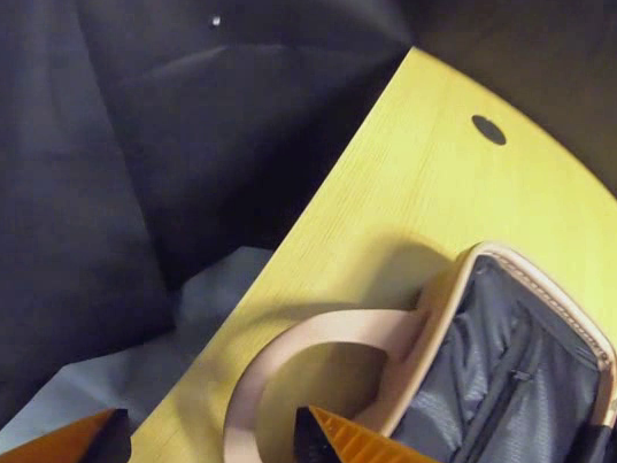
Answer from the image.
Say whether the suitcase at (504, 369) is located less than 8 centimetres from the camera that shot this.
No
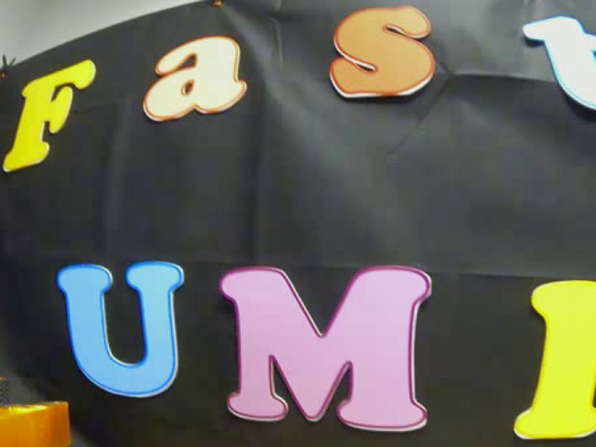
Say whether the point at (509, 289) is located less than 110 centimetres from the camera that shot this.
Yes
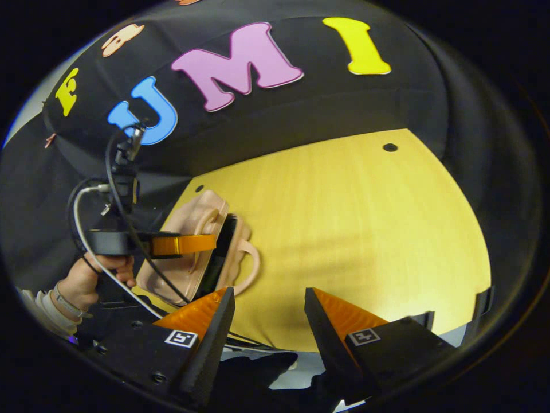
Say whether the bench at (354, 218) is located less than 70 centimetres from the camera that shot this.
Yes
